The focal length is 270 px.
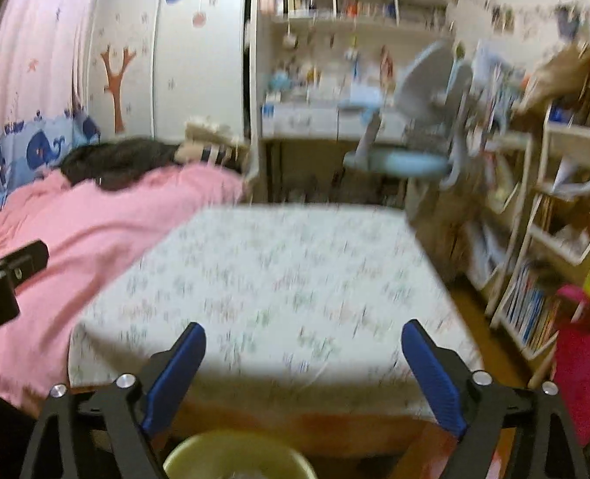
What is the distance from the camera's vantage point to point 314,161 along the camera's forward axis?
6.234ft

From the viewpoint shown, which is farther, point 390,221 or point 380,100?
point 380,100

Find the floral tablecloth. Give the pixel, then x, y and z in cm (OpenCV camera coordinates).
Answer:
(277, 274), at (-2.6, 5.2, 38.9)

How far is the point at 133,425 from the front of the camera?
4.8 cm

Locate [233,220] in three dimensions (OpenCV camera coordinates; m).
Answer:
(-0.140, -0.043, 0.601)

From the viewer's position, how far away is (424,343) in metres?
0.087

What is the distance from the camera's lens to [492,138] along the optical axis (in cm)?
78.4

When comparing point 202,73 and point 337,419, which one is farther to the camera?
point 202,73

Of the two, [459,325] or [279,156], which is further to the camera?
[279,156]

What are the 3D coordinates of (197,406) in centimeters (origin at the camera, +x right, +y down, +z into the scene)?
(-14.0, 23.2, 30.6)

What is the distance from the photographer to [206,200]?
761 mm

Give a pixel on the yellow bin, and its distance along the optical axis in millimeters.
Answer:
(181, 461), 260 millimeters

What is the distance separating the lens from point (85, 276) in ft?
1.063

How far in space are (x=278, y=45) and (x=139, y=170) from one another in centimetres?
134.6

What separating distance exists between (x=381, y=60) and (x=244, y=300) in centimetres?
195.9

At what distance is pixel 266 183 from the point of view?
62.03 inches

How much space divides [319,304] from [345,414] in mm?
138

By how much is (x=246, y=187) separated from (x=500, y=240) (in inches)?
40.08

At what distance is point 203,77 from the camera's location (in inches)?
49.02
